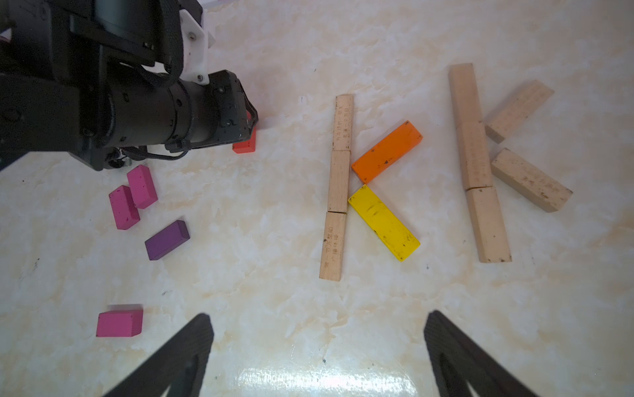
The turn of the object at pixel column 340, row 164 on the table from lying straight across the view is 85 degrees.
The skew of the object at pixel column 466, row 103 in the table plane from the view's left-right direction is 89 degrees.
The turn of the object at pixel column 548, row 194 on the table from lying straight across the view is 43 degrees.
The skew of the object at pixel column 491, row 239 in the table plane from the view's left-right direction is 86 degrees.
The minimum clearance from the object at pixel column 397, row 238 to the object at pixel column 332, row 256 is 1.3cm.
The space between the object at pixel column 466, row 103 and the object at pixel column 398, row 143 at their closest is 4.4cm.
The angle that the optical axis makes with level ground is 73 degrees.
